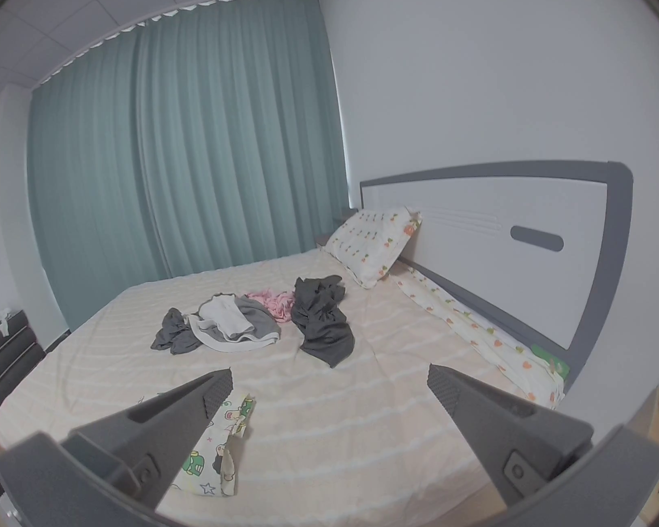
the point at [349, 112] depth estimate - 1.43 meters
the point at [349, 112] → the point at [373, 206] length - 0.82 meters
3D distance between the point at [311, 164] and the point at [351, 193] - 0.42 meters
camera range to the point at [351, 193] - 1.80 meters
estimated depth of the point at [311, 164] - 1.70 meters
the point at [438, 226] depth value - 0.78 meters
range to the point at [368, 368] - 0.47 meters
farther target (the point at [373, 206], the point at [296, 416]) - the point at [373, 206]
